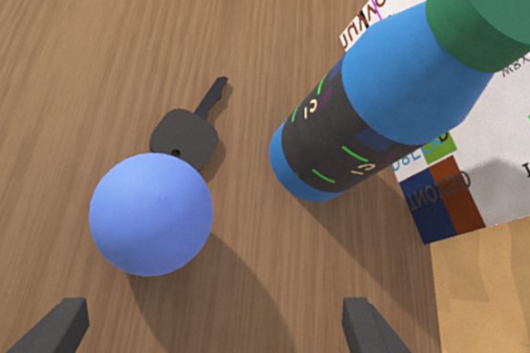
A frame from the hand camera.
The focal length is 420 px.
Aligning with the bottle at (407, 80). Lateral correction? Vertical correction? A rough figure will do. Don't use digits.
fifty-six millimetres to the right, sixty-one millimetres up
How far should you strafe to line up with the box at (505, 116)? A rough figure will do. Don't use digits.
one hundred nine millimetres to the right
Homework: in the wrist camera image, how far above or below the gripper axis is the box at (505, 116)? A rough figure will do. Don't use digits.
forty-two millimetres up
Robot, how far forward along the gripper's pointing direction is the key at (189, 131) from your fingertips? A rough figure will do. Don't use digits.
eighty-three millimetres
